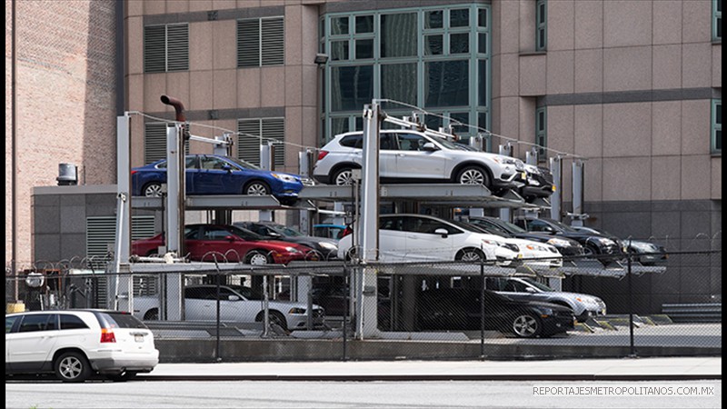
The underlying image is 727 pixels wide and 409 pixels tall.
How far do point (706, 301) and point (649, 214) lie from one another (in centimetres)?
380

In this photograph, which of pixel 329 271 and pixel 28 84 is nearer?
pixel 329 271

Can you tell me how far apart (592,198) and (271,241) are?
17.9 metres

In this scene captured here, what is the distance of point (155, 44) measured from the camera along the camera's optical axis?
161 ft

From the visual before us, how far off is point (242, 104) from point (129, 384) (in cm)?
2874

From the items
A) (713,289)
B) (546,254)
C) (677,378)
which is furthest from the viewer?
(713,289)

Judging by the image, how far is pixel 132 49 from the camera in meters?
49.2

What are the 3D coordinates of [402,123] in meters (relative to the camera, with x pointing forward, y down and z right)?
(27.98, -1.91, 0.91)

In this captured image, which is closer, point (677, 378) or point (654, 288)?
point (677, 378)

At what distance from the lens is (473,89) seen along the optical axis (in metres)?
44.8

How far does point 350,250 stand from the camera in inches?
1087

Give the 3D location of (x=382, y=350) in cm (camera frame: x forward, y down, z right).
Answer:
(2509, 307, 39)

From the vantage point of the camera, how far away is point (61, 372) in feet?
67.6

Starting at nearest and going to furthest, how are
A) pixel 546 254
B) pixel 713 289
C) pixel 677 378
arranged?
pixel 677 378
pixel 546 254
pixel 713 289

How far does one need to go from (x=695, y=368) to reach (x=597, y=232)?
15.4 metres

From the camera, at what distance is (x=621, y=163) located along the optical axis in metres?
43.2

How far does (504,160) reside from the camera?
93.2 ft

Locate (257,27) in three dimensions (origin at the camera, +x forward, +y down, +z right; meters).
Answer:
(47.72, -7.08, -4.24)

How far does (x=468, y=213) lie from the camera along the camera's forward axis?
42.1 m

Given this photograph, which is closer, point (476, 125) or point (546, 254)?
point (546, 254)

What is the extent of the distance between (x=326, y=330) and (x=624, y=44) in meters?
20.8

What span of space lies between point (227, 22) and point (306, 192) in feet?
69.1

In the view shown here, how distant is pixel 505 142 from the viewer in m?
43.7
